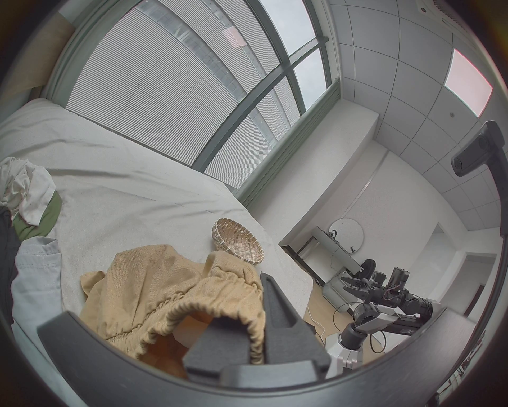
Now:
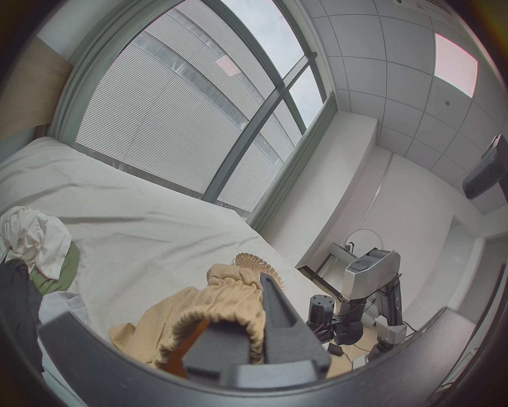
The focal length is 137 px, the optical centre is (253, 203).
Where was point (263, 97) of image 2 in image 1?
[265, 73]
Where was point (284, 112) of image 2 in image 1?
[285, 90]
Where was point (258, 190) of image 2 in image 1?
[249, 165]
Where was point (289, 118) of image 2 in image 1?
[289, 97]
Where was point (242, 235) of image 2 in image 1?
[228, 205]
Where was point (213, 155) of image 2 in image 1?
[207, 123]
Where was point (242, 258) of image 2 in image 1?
[224, 224]
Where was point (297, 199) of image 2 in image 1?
[287, 179]
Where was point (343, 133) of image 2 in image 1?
[342, 120]
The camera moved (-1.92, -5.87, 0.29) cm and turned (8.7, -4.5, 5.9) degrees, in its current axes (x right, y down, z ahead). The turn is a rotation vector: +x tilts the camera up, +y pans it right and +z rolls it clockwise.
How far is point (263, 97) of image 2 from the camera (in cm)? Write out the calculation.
In image 1: (265, 73)
Lens distortion: too large to triangulate
Depth by eye ≈ 136.8 cm
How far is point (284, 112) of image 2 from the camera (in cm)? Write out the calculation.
In image 1: (285, 90)
Lens distortion: too large to triangulate
Depth by eye ≈ 156.1 cm
